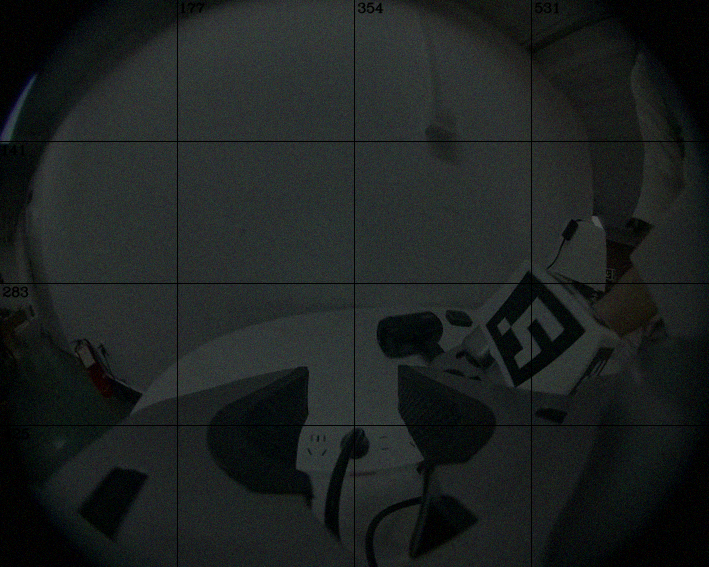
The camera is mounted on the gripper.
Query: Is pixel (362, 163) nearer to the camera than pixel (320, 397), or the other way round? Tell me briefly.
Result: The closer one is pixel (320, 397).
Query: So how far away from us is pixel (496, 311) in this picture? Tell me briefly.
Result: Depth: 0.095 metres.
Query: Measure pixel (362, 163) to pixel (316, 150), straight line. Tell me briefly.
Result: 0.123 metres
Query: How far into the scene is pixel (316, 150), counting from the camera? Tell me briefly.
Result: Approximately 0.347 metres.
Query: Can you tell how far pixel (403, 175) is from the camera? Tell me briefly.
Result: I'd say 0.399 metres.
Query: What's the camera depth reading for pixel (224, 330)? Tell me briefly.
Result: The camera is 0.446 metres from pixel (224, 330).
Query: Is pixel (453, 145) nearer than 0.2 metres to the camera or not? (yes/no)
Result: no
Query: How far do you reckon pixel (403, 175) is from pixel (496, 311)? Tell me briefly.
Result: I'd say 0.442 metres.
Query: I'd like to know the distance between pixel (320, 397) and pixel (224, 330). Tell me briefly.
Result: 0.437 metres or so.
